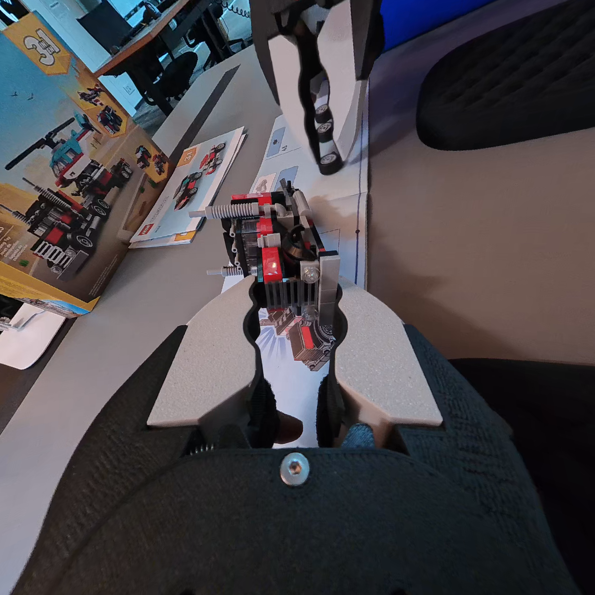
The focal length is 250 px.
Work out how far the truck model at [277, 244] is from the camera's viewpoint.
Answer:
126 mm
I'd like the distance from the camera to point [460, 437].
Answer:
58 mm
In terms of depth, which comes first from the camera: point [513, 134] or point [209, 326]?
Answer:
point [209, 326]
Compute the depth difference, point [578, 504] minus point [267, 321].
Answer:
-106 mm
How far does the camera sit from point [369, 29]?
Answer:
157 mm
